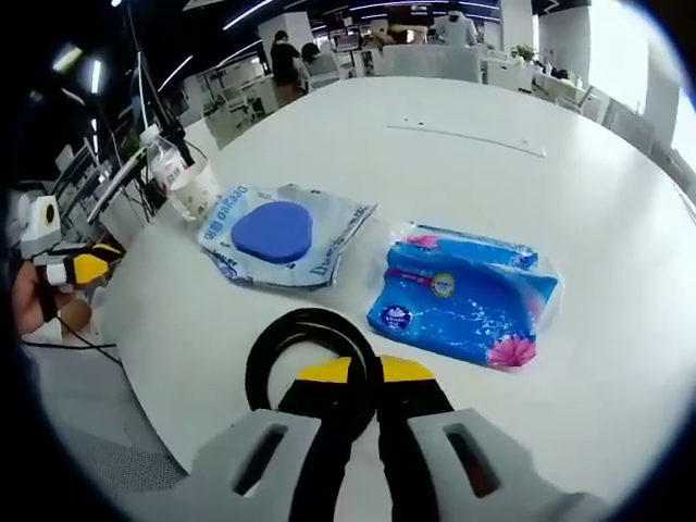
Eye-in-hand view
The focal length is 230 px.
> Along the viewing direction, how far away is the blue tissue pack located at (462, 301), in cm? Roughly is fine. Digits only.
16
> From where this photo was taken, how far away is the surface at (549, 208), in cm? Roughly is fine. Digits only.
20
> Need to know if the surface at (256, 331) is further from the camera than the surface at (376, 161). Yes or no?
No
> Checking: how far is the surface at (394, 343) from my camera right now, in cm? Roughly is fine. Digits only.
15
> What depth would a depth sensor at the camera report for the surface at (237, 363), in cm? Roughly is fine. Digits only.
16
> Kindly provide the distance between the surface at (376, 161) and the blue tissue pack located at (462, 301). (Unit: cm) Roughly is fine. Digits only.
23
